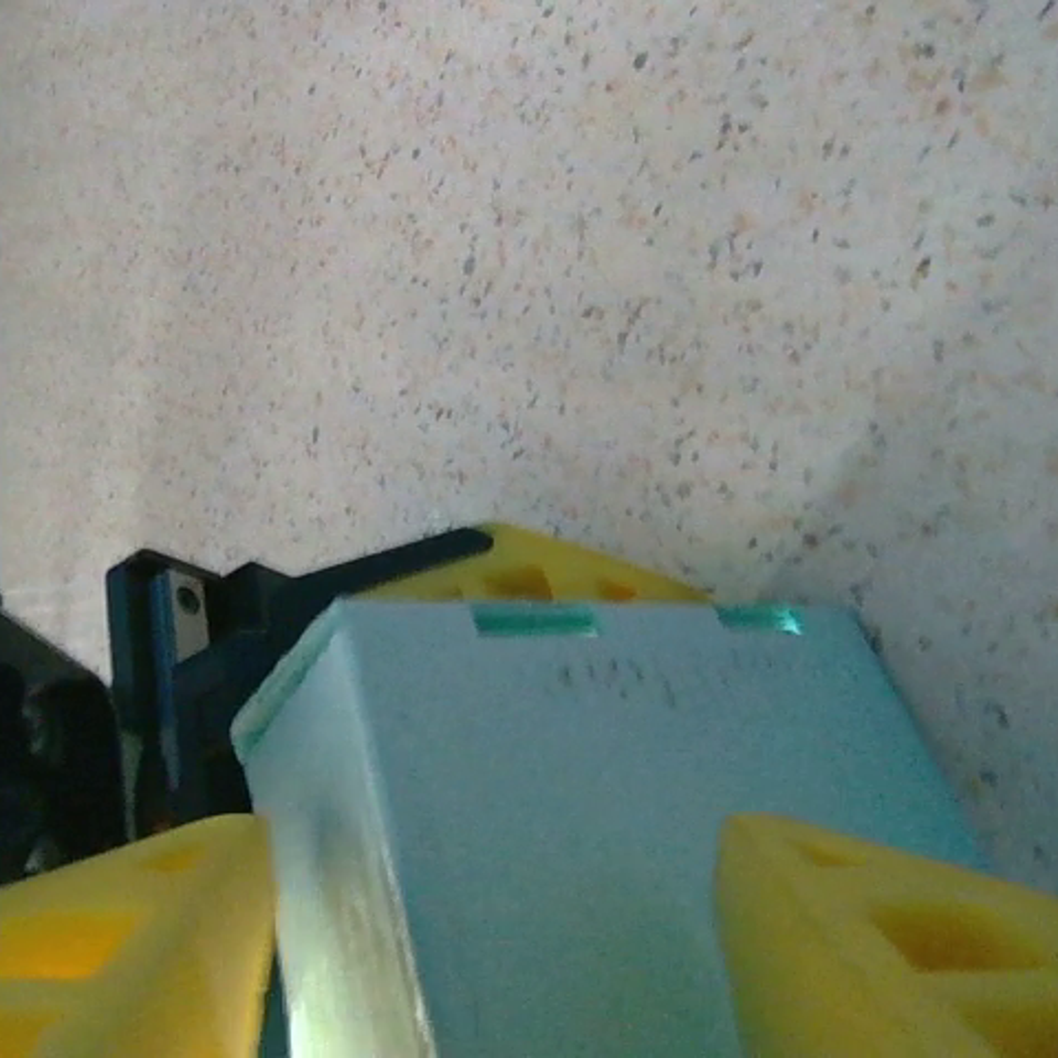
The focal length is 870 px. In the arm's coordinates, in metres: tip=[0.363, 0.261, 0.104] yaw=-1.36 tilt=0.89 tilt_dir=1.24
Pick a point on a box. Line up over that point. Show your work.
Box: at (589, 794)
Going straight down, the gripper lands at: (494, 858)
Error right in the picture: about 0.002 m
Error up in the picture: about 0.004 m
Picture right, in the arm's axes = (cos(yaw), sin(yaw)) = (cos(-1.36), sin(-1.36)) = (0.209, -0.978)
Picture up, in the arm's axes = (-sin(yaw), cos(yaw)) = (0.978, 0.209)
Move = error right * picture right + error up * picture up = 0.002 * (0.209, -0.978) + 0.004 * (0.978, 0.209) = (0.004, -0.001) m
New position = tip + move = (0.363, 0.261) + (0.004, -0.001) = (0.367, 0.260) m
Length of the move = sqrt(0.004^2 + (-0.001)^2) = 0.004 m
Lined up to begin with (within 0.02 m)? 0.004 < 0.02, so yes
